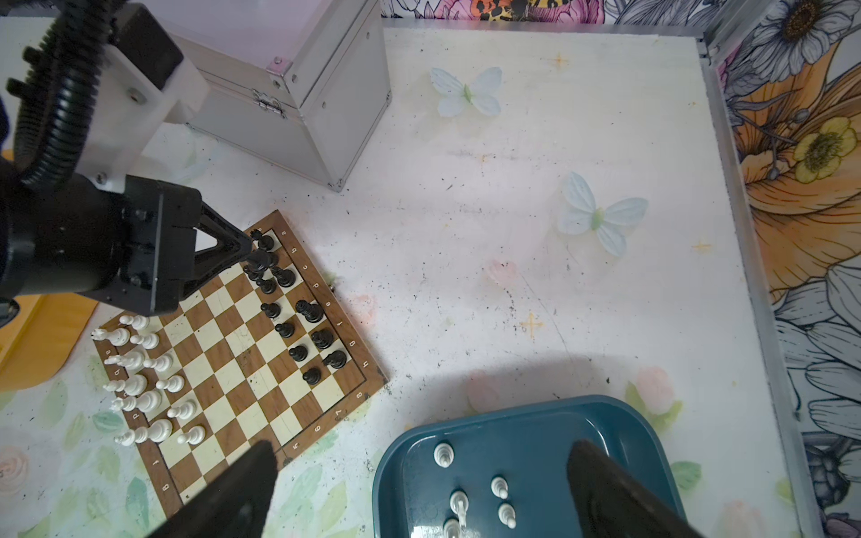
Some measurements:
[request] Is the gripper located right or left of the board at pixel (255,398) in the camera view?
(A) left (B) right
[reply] B
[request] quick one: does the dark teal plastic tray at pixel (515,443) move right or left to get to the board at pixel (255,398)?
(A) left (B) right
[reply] A
